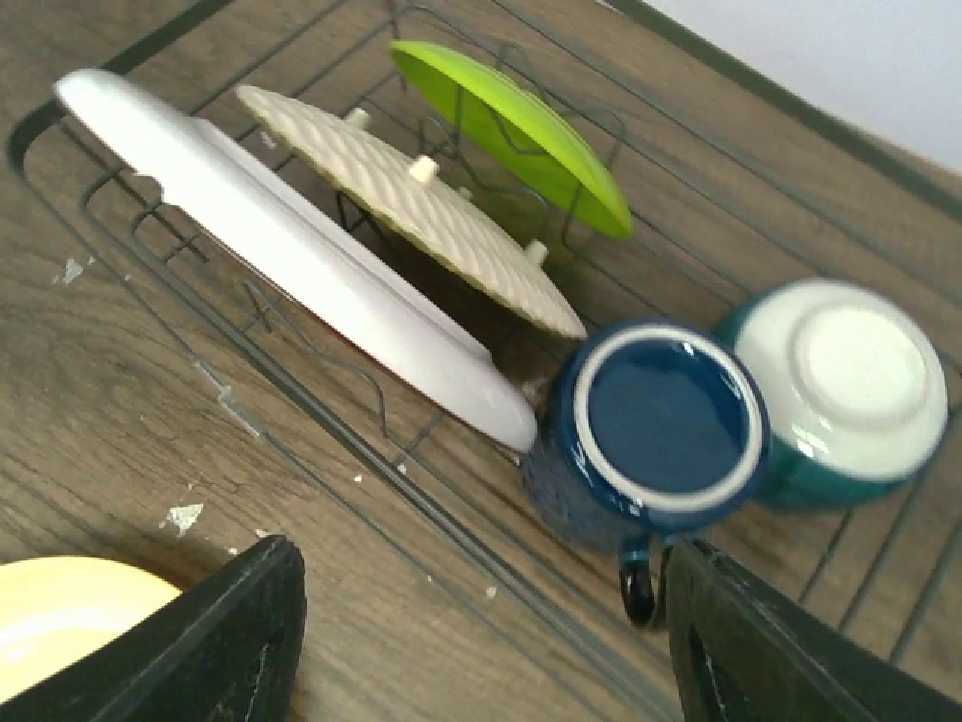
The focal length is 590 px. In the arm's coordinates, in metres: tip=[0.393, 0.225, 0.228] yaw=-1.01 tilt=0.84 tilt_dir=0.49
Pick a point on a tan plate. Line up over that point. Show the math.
Tan plate: at (402, 188)
Going straight down, the gripper lands at: (456, 594)
Offset right in the picture: about -0.023 m
Offset up in the picture: about 0.124 m
Picture right, in the arm's axes = (cos(yaw), sin(yaw)) = (cos(-1.01), sin(-1.01)) = (0.532, -0.847)
Picture up, in the arm's axes = (-sin(yaw), cos(yaw)) = (0.847, 0.532)
Move = offset right * picture right + offset up * picture up = -0.023 * (0.532, -0.847) + 0.124 * (0.847, 0.532) = (0.093, 0.085) m
New position = tip + move = (0.393, 0.225) + (0.093, 0.085) = (0.486, 0.310) m
Distance to move = sqrt(0.093^2 + 0.085^2) = 0.126 m
Lined up before the move (within 0.02 m)? 0.126 >= 0.02, so no
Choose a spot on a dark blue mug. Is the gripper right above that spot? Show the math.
Dark blue mug: at (650, 450)
Going straight down, the gripper lands at: (456, 594)
Offset right in the picture: about 0.067 m
Offset up in the picture: about 0.046 m
Picture right, in the arm's axes = (cos(yaw), sin(yaw)) = (cos(-1.01), sin(-1.01)) = (0.532, -0.847)
Picture up, in the arm's axes = (-sin(yaw), cos(yaw)) = (0.847, 0.532)
Move = offset right * picture right + offset up * picture up = 0.067 * (0.532, -0.847) + 0.046 * (0.847, 0.532) = (0.075, -0.032) m
New position = tip + move = (0.393, 0.225) + (0.075, -0.032) = (0.468, 0.193) m
Distance to move = sqrt(0.075^2 + (-0.032)^2) = 0.082 m
Lined up (within 0.02 m)? 0.082 >= 0.02, so no
